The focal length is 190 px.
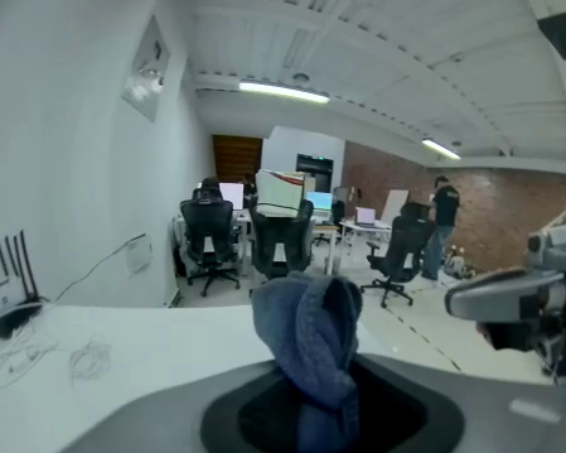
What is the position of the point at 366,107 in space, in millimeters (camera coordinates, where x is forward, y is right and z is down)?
(3073, 1412, -2243)

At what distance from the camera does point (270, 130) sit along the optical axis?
4018 mm

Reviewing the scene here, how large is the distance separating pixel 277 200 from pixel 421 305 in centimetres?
192.3

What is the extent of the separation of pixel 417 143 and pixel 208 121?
4480 mm

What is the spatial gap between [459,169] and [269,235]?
4.898 m

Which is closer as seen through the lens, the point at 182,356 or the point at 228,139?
the point at 182,356

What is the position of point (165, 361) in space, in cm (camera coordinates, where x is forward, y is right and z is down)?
(28.1, -23.1, 23.5)

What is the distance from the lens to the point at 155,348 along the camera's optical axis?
308 millimetres

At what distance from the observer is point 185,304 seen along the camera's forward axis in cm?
171.8

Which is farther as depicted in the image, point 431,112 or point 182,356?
point 431,112

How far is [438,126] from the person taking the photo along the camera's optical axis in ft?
9.176

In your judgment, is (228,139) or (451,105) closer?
(451,105)

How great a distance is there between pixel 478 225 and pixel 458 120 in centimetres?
228.6

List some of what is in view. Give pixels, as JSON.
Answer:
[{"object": "cloth", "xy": [308, 342]}]

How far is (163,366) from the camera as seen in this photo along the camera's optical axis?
26.7 centimetres

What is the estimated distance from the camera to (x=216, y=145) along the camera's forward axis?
4.945 meters

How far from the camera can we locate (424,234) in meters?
1.485

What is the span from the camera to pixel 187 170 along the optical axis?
2.742 meters
